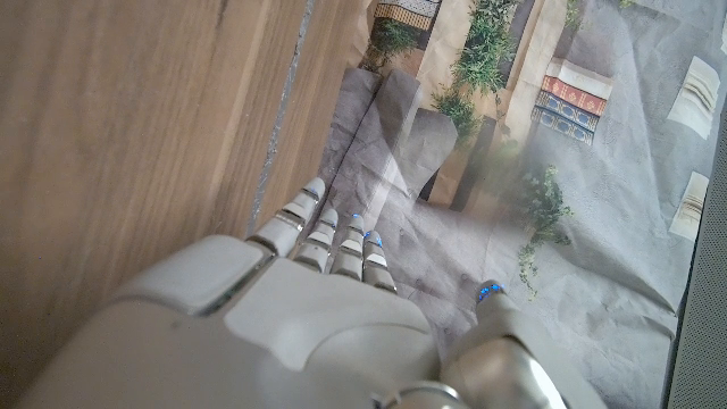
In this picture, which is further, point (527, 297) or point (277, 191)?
point (527, 297)

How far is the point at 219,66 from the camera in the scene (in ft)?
0.529

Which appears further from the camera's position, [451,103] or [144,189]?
[451,103]

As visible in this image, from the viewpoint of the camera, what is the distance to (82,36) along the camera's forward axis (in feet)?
0.294

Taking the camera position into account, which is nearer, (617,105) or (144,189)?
(144,189)

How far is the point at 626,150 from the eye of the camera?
543 millimetres

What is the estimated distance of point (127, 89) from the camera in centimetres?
10.9

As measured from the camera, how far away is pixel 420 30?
0.530 metres

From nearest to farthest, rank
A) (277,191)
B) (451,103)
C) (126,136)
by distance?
(126,136), (277,191), (451,103)

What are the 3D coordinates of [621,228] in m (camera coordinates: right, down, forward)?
(0.541, 0.031, 0.542)

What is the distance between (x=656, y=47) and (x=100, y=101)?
34.93 inches

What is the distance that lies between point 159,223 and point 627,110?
0.806 m

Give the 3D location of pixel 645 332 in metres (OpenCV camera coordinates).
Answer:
(0.595, 0.235, 0.545)

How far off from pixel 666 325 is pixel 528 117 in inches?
19.67

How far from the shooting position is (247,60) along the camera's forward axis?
7.40 inches

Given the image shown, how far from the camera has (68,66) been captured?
0.088 meters

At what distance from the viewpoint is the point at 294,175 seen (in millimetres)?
374

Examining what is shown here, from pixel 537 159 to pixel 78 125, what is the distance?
0.636 meters

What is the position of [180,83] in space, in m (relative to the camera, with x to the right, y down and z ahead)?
(-0.100, -0.064, 0.135)

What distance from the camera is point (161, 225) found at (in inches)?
5.80

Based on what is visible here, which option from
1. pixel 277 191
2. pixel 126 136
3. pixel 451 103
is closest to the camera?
pixel 126 136

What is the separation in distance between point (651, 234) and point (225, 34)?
2.660 feet

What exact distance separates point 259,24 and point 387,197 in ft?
1.263
